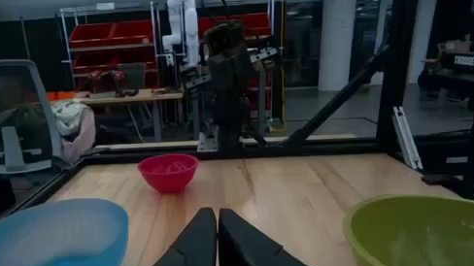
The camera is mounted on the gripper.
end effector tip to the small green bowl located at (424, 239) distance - 286 millimetres
